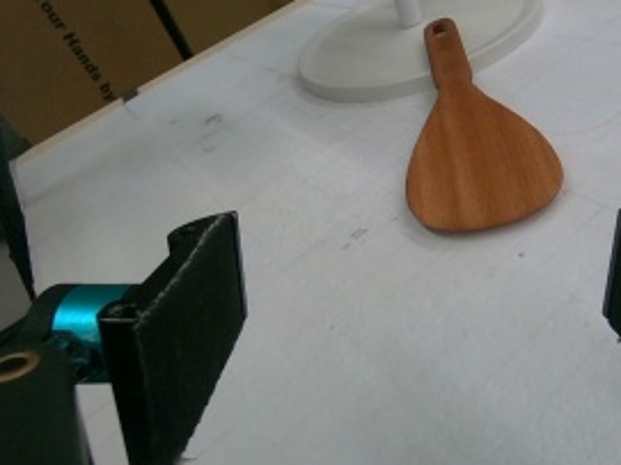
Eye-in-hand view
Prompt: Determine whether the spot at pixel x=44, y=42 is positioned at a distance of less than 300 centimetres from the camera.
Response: Yes

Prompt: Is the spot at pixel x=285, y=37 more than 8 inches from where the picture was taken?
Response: Yes

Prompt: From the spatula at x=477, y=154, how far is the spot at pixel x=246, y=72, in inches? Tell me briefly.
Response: distance from the spatula at x=477, y=154 to the spot at pixel x=246, y=72 is roughly 12.5 inches

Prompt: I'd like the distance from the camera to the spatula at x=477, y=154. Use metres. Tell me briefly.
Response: Looking through the camera, the spatula at x=477, y=154 is about 0.246 metres away.

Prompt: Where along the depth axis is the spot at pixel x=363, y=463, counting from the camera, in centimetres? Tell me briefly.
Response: From the viewpoint of this photo, the spot at pixel x=363, y=463 is 16.6 centimetres away.

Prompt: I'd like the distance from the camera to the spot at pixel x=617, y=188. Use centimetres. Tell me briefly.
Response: The camera is separated from the spot at pixel x=617, y=188 by 20.5 centimetres.

